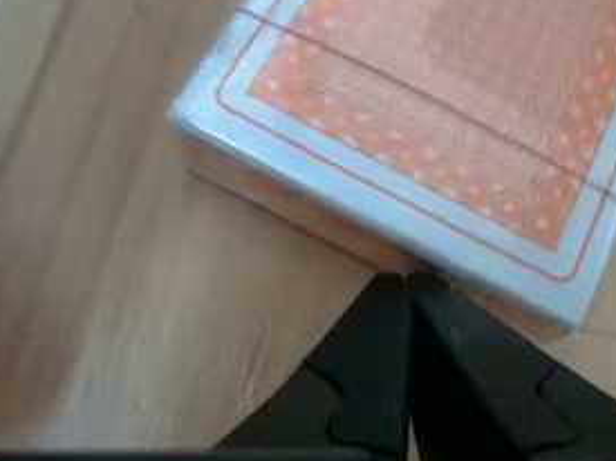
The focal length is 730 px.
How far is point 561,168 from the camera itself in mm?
115

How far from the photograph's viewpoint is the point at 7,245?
0.119m

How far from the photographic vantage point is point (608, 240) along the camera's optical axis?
0.112m

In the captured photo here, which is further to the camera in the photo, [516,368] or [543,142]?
[543,142]

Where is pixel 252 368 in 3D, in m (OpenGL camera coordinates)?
(-0.008, -0.021, -0.115)

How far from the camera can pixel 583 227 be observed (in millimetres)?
112

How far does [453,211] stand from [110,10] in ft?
0.236

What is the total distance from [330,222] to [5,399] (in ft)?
0.182

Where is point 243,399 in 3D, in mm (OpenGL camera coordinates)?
(-10, -26, -114)

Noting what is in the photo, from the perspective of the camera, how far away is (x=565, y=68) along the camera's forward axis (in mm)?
120

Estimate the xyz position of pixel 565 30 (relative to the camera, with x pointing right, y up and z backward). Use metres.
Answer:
(0.045, 0.035, -0.122)

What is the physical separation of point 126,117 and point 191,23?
0.022m

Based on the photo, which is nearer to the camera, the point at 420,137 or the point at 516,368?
the point at 516,368

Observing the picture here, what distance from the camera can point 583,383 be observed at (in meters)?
0.070

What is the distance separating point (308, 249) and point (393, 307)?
0.104ft

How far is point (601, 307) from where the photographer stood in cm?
12.0

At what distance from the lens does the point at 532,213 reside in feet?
0.369

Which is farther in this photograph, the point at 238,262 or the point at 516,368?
the point at 238,262

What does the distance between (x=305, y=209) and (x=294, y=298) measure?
0.049 ft

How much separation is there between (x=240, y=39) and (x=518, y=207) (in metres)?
0.052

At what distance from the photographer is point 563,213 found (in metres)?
0.113
